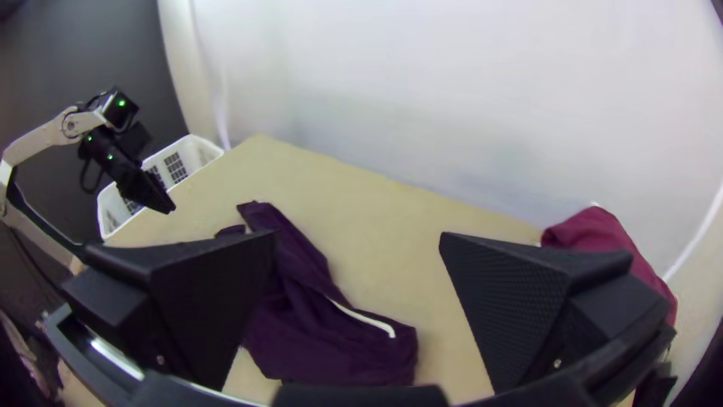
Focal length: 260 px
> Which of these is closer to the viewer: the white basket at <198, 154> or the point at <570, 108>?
Pretty sure it's the point at <570, 108>.
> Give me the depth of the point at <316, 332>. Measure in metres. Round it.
The point at <316, 332> sits about 0.29 m away.
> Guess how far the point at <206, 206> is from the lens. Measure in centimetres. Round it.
Roughly 57 cm.
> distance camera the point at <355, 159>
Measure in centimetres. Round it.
It's about 77 cm away.
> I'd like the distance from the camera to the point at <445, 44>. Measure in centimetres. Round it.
Approximately 45 cm.
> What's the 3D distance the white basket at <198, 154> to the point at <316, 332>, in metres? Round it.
About 1.01 m, straight-line.
